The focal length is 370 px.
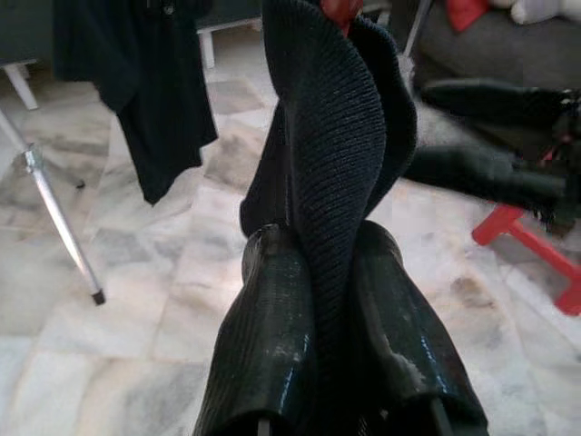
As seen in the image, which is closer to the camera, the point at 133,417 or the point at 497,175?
the point at 497,175

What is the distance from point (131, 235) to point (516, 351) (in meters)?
1.06

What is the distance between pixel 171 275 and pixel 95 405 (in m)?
0.32

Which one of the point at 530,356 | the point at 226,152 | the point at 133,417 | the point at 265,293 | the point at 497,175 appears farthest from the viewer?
the point at 226,152

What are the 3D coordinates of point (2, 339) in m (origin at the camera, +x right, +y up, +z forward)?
(-0.655, -0.277, 0.823)

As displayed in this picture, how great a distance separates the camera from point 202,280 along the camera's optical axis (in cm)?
95.4

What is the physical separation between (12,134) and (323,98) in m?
0.88

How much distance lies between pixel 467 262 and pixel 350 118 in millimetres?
1133

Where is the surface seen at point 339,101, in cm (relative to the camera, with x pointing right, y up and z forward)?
(0.8, 2.1, 6.9)

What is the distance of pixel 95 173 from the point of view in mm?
1159

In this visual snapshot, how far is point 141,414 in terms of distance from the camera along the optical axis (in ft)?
2.48

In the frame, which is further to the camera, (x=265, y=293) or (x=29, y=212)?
(x=29, y=212)

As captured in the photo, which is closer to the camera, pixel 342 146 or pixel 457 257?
pixel 342 146

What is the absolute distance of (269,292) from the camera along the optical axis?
6.1cm

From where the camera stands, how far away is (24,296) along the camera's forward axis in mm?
884

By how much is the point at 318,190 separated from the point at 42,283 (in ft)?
3.48

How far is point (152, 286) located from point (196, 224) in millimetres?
217

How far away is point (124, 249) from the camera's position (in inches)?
39.07

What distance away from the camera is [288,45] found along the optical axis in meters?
0.07

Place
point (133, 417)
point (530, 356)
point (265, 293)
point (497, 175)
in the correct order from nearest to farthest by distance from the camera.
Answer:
point (265, 293)
point (497, 175)
point (133, 417)
point (530, 356)

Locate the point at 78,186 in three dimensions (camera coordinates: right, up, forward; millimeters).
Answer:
(-657, 89, 1115)

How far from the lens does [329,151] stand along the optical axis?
6.9 centimetres

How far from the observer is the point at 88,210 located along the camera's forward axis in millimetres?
1064
